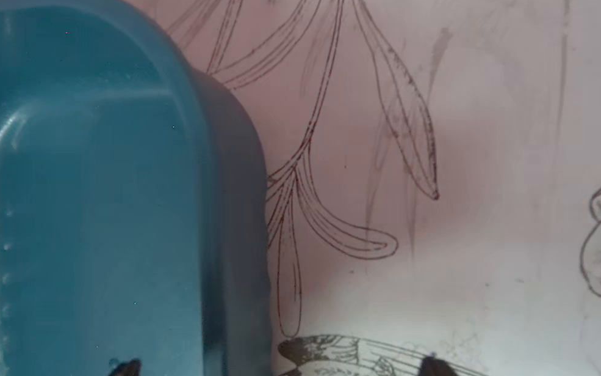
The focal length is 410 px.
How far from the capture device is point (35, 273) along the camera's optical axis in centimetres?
18.4

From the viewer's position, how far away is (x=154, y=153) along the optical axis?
16.4cm

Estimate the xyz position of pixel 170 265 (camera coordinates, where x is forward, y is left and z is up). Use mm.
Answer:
(166, 53, -28)

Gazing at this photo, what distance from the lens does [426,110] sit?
0.451ft

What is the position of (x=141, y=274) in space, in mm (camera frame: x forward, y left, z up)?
(170, 66, -33)

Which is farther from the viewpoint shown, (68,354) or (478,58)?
(68,354)

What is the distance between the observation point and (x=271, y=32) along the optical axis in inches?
5.88

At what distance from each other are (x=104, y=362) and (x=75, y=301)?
2.7 cm

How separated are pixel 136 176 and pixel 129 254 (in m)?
0.030

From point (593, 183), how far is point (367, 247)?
0.229 feet

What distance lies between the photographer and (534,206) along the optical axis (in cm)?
13.2

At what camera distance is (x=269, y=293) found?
0.507 feet

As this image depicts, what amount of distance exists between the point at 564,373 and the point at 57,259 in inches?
7.67

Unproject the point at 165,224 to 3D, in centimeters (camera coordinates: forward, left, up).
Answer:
(16.5, 5.5, -1.3)

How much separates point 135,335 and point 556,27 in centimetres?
18.4

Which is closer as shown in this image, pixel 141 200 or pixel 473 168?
pixel 473 168

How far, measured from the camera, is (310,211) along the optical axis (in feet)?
0.495

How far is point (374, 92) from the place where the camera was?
0.141m

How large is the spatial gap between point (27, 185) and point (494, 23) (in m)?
0.199

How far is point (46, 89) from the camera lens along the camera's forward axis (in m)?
0.171
